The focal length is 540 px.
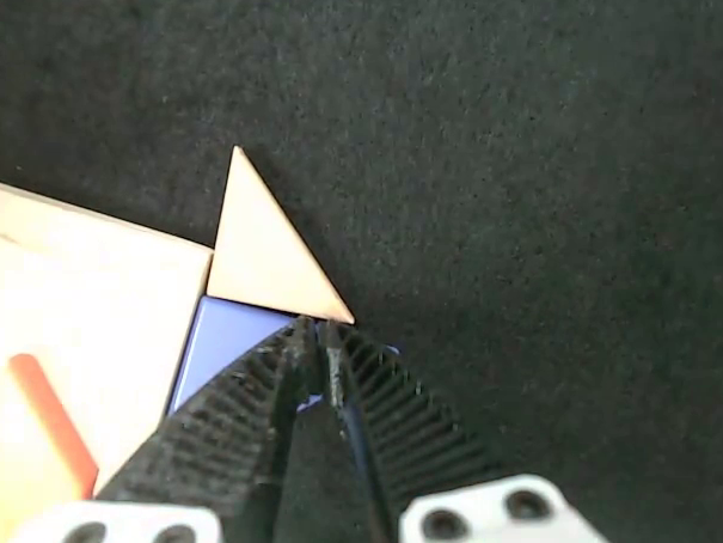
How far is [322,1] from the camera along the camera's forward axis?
0.416 feet

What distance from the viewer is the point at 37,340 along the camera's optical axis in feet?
0.434

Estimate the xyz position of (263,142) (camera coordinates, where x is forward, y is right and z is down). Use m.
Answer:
(0.130, -0.024, -0.031)

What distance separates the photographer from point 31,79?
130mm

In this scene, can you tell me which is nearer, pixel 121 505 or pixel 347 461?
pixel 121 505

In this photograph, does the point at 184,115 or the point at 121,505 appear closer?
the point at 121,505

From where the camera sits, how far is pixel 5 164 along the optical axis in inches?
5.20

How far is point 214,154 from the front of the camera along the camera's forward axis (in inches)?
5.17

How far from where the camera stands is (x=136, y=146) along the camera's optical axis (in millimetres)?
131

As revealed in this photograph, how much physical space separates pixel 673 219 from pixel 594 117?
32mm

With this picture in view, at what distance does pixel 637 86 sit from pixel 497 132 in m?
0.035

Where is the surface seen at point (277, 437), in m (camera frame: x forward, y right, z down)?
(0.095, -0.015, 0.029)

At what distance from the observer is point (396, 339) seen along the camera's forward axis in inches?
5.35

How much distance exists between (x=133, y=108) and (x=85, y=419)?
76 mm

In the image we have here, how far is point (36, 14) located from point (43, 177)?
0.039m

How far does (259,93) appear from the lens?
129mm

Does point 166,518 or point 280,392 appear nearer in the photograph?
point 166,518

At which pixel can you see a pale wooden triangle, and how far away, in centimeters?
(267, 252), 12.7 centimeters
